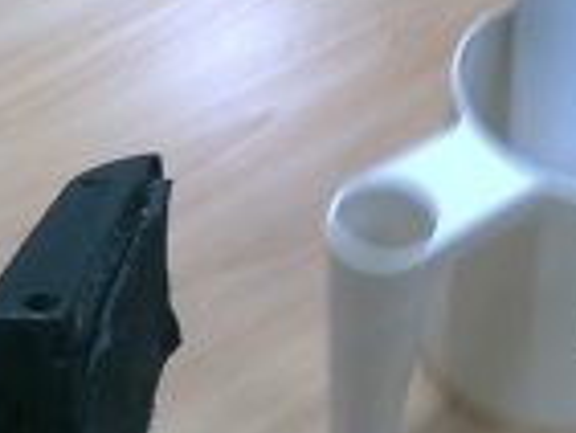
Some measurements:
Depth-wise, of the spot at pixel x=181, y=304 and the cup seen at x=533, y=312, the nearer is the cup seen at x=533, y=312.
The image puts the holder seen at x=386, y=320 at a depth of 18 centimetres.
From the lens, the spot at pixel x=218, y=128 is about 33 centimetres away.
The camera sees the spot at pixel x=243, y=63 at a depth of 36 centimetres.
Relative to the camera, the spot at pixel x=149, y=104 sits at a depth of 34 centimetres.
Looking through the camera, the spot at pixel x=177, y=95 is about 34 centimetres away.
